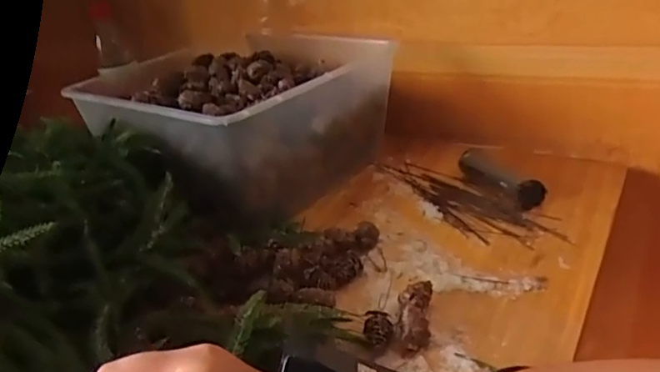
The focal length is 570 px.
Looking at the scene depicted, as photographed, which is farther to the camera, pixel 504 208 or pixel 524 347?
pixel 504 208

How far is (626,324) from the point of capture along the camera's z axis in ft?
2.62

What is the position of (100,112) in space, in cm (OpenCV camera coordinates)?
(-26.0, -8.4, 64.8)

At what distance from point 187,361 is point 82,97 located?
1.547 ft

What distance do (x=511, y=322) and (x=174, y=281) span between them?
0.28 meters

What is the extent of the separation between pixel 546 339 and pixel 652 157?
0.35 m

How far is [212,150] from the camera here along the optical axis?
1.868ft

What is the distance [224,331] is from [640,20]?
527 mm

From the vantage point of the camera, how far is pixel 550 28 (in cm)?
65.7

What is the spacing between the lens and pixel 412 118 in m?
0.79

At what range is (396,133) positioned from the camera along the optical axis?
0.81 metres

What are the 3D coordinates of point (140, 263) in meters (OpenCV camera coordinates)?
(-0.161, 0.066, 0.487)

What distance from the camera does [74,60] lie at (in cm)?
96.5

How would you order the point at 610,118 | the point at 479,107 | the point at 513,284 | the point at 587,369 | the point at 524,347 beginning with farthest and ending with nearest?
the point at 479,107, the point at 610,118, the point at 513,284, the point at 524,347, the point at 587,369

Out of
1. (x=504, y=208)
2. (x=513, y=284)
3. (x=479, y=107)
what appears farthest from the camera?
(x=479, y=107)

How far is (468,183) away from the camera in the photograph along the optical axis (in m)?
0.66

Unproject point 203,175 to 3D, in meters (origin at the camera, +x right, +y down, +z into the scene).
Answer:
(-0.130, -0.011, 0.591)

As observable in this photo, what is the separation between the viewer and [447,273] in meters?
0.51

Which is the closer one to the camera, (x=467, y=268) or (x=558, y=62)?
(x=467, y=268)

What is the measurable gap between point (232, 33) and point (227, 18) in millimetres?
25

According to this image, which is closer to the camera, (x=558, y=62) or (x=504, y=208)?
(x=504, y=208)

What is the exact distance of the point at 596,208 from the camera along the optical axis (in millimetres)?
570

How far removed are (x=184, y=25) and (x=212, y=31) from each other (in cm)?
5.0
